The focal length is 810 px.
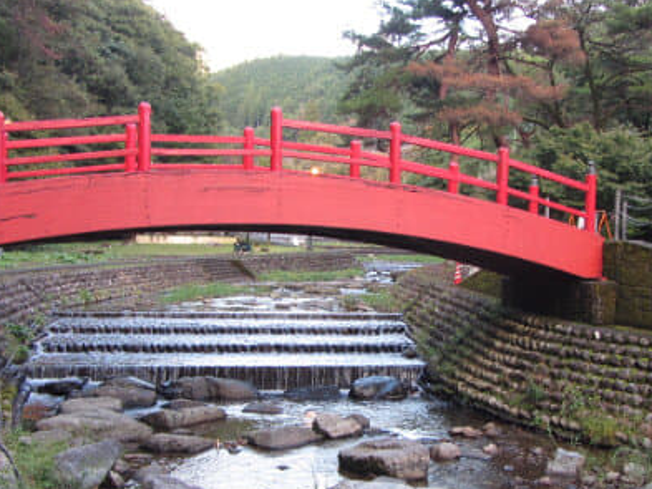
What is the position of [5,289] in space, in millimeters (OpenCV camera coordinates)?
(-7457, 1068, 19384)

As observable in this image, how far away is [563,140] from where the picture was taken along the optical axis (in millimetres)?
20727

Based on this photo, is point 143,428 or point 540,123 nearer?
point 143,428

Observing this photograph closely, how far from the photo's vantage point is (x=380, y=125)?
3241 cm

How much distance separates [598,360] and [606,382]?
1.60 feet

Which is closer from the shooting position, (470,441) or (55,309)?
(470,441)

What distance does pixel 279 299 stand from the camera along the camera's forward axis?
90.4 ft

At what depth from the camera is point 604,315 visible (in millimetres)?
13010

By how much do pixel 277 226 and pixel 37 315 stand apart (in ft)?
32.9

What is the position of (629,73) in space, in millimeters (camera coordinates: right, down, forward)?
(10396, -5844, 27557)

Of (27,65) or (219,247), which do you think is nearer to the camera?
(27,65)

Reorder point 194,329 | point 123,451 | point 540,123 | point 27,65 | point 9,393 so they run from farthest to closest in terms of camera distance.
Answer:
point 27,65, point 540,123, point 194,329, point 9,393, point 123,451

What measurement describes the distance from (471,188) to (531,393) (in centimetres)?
1744

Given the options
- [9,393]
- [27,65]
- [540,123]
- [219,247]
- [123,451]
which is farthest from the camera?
[219,247]

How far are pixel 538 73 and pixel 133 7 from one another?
26.4 m

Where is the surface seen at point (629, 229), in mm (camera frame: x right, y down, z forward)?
(7023, -351, 18395)

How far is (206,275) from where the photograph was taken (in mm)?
31841

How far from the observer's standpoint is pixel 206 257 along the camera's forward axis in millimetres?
33217

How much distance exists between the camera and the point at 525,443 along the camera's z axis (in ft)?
38.6

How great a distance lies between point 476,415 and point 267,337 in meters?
7.07

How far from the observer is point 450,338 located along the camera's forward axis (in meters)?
17.1

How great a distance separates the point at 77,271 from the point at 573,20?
58.4ft

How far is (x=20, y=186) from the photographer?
37.1 feet
